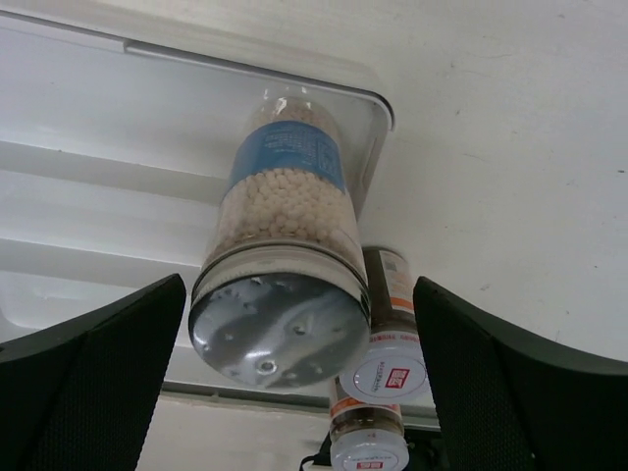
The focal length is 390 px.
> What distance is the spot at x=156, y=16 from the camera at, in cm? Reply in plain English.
The distance between the lens and the spot at x=156, y=16 is 20.0 cm.
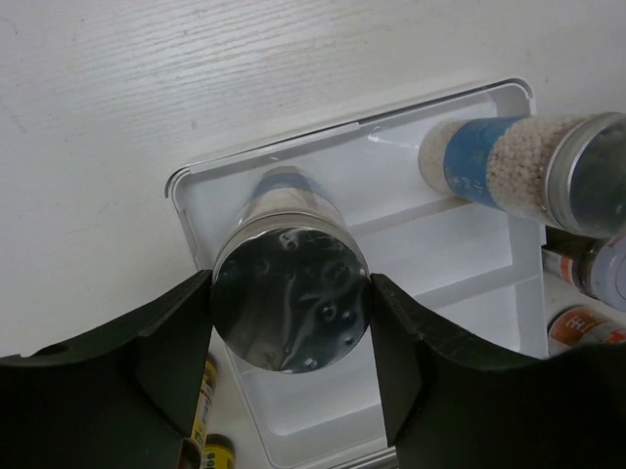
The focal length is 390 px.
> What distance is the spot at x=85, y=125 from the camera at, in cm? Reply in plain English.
The distance between the lens and the spot at x=85, y=125 is 27.3 cm.
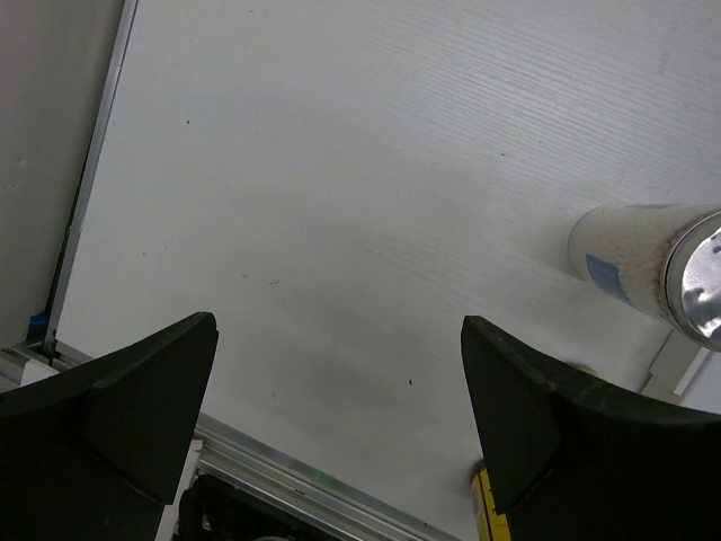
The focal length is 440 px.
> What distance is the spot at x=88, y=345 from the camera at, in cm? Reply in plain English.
The distance between the lens and the spot at x=88, y=345 is 40.6 cm.
